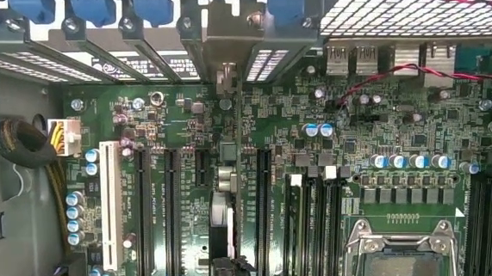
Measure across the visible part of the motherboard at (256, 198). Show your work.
Real size ≈ 27.3 cm
Edges: (68, 187), (467, 212)
Size in the image = √((467 - 68)² + (212 - 187)²) = 400 px
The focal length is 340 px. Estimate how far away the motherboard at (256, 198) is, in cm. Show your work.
Distance from the camera = focal length × real size / size in the image = 340 × 27.3 / 400 = 23.2 cm
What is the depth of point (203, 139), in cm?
22.9
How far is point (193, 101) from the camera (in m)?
0.227
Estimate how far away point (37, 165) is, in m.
0.182
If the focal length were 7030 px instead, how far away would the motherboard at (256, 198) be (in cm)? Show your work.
Distance from the camera = focal length × real size / size in the image = 7030 × 27.3 / 400 = 479.8 cm
